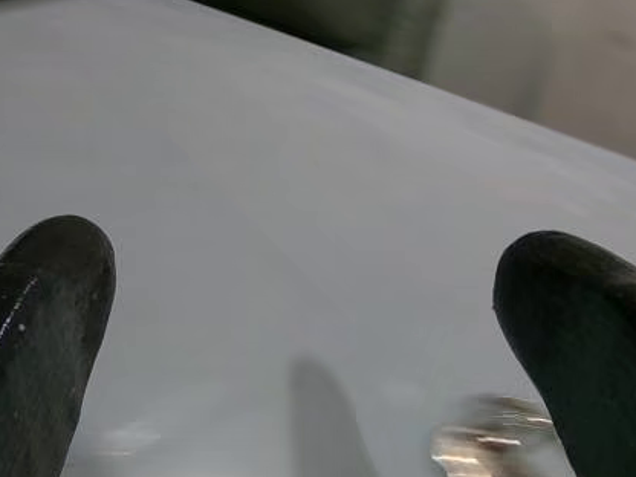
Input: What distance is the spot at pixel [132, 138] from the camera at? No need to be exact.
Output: 29cm
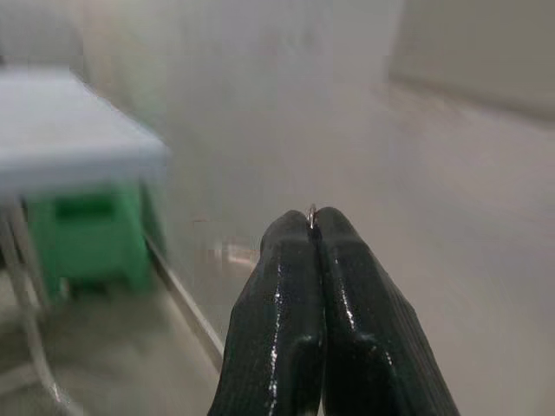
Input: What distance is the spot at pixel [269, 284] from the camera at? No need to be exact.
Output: 7cm
